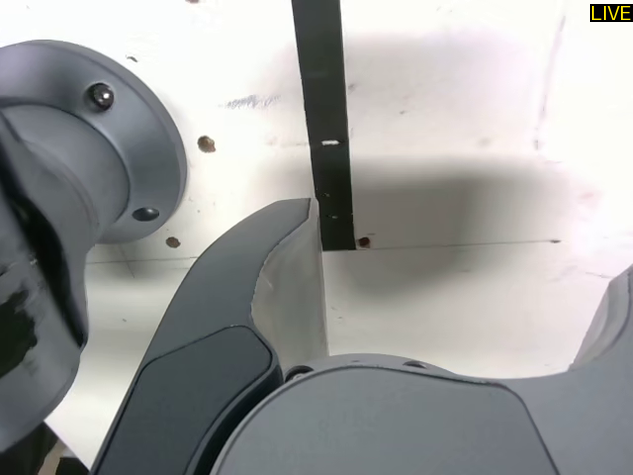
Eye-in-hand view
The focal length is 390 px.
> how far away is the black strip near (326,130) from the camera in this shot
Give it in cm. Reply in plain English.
As far as I can tell, the black strip near (326,130) is 19.0 centimetres from the camera.
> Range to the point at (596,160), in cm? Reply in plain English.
The point at (596,160) has a depth from the camera of 19.4 centimetres.
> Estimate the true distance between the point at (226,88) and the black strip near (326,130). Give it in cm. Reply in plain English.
Taking depth into account, the point at (226,88) and the black strip near (326,130) are 5.1 centimetres apart.
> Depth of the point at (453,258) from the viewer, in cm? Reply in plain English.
The distance between the camera and the point at (453,258) comes out to 23.4 centimetres.
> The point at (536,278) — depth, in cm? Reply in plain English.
The depth of the point at (536,278) is 24.1 centimetres.
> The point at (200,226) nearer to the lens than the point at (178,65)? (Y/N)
N
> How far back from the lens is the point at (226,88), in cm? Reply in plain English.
The point at (226,88) appears at a camera distance of 17.9 centimetres.
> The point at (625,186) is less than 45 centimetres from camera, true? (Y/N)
Y
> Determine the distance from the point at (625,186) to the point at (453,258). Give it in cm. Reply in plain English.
distance from the point at (625,186) to the point at (453,258) is roughly 9.5 centimetres
